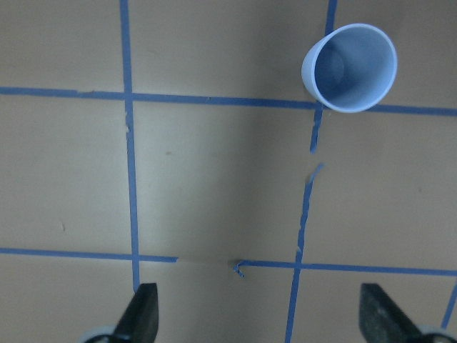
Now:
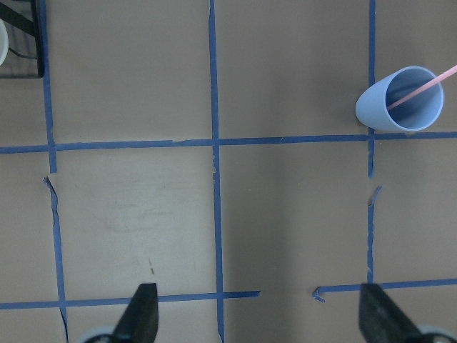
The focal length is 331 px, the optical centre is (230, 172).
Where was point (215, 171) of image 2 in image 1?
[128, 128]
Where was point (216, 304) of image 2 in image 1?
[131, 265]
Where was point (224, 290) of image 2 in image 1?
[140, 253]
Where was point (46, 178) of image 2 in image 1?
out of view
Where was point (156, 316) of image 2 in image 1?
on the gripper
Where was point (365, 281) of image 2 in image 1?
[293, 260]
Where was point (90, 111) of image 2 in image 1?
out of view
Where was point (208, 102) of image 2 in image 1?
[120, 44]
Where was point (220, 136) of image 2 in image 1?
[133, 90]
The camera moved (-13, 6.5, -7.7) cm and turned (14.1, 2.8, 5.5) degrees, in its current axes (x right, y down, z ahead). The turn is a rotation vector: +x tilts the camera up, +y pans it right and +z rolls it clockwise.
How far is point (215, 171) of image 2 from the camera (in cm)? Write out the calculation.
Same point in image 1: (128, 128)
Lens distortion: small
Corrected for the turn = (128, 128) rotated by (-14.1, -2.8, -5.5) degrees = (110, 221)
Disparity in x = 110 - 215 = -105 px
Pixels from centre = 110 - 230 = -120 px
Depth = (focal length * move right - pixels from centre * move ahead) / disparity = (331 * (-13) - (-120) * (-7.7)) / (-105) = (-4303 - 924) / (-105) = -5227 / (-105) = 49.8 cm
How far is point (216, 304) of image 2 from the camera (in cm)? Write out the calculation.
Same point in image 1: (131, 265)
Lens distortion: small
Corrected for the turn = (131, 265) rotated by (-14.1, -2.8, -5.5) degrees = (115, 376)
Disparity in x = 115 - 216 = -101 px
Pixels from centre = 115 - 230 = -115 px
Depth = (focal length * move right - pixels from centre * move ahead) / disparity = (331 * (-13) - (-115) * (-7.7)) / (-101) = (-4303 - 885.5) / (-101) = -5188.5 / (-101) = 51.4 cm
